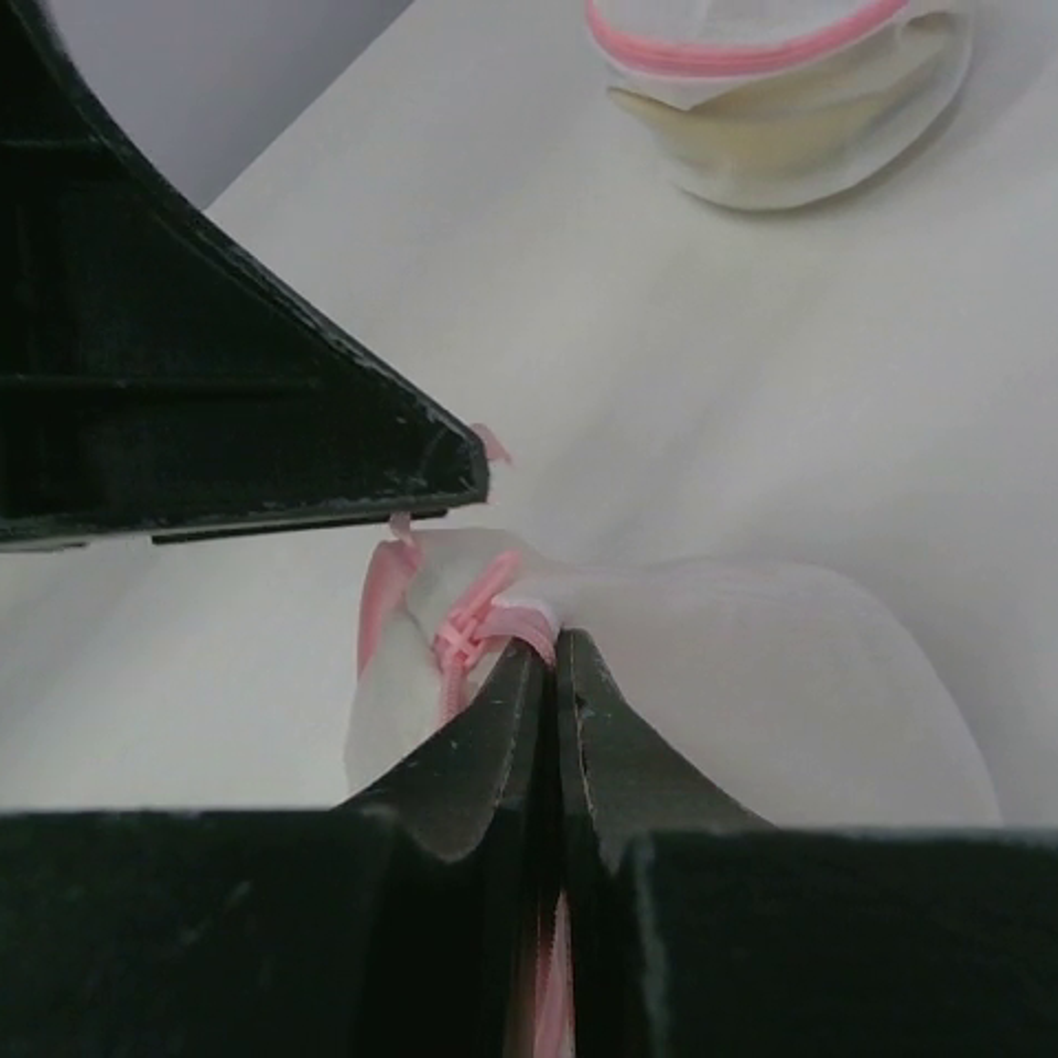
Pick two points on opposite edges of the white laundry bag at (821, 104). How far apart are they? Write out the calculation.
Physical span ≈ 14.3 cm
Opposite edges: (618, 104), (948, 104)
Span in the image = 948 - 618 = 330 px
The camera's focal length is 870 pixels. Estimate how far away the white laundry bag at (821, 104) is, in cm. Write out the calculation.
Depth = focal length * physical span / span in the image = 870 * 14.3 / 330 = 37.7 cm
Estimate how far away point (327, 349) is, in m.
0.15
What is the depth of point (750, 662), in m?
0.30
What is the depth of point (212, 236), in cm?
14.4
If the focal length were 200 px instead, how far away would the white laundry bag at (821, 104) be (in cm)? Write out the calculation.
Depth = focal length * physical span / span in the image = 200 * 14.3 / 330 = 8.7 cm
